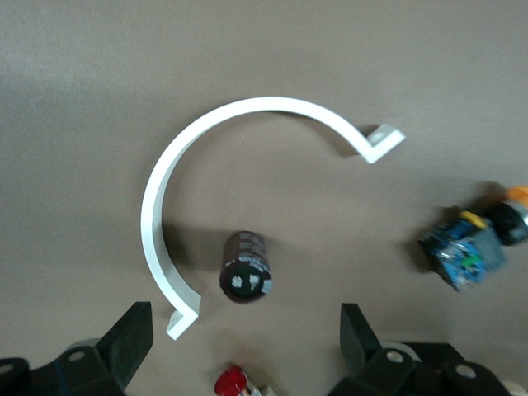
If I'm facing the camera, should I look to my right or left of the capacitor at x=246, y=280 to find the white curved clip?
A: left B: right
A
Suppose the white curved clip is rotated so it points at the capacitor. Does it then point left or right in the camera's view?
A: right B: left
B
